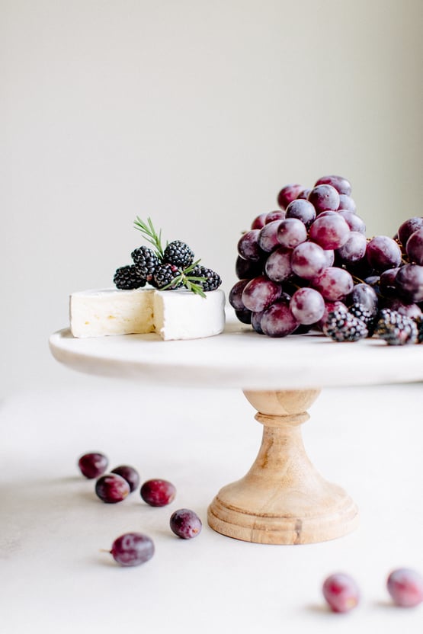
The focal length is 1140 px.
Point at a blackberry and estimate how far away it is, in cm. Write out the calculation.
Location: (344, 327)
Edges: (325, 322), (367, 332)
Span in the image = sqrt((367 - 325)^2 + (332 - 322)^2) = 43 px
True span: about 2.6 cm
Distance from the camera = focal length * true span / span in the image = 1140 * 2.6 / 43 = 68.9 cm
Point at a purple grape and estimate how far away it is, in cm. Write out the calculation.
Location: (132, 549)
Edges: (110, 552), (153, 546)
Span in the image = sqrt((153 - 110)^2 + (552 - 546)^2) = 43 px
True span: about 2.7 cm
Distance from the camera = focal length * true span / span in the image = 1140 * 2.7 / 43 = 71.6 cm
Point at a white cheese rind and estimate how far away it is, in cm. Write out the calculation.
Location: (145, 313)
Edges: (69, 312), (223, 313)
Span in the image = sqrt((223 - 69)^2 + (313 - 312)^2) = 154 px
True span: about 10.5 cm
Distance from the camera = focal length * true span / span in the image = 1140 * 10.5 / 154 = 77.7 cm
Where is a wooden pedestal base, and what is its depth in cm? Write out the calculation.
Location: (283, 484)
Edges: (281, 391), (283, 543)
Span in the image = sqrt((283 - 281)^2 + (543 - 391)^2) = 152 px
True span: about 10.2 cm
Distance from the camera = focal length * true span / span in the image = 1140 * 10.2 / 152 = 76.5 cm
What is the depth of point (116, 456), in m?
0.943
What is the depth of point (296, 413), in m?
0.766
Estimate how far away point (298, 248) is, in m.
0.724
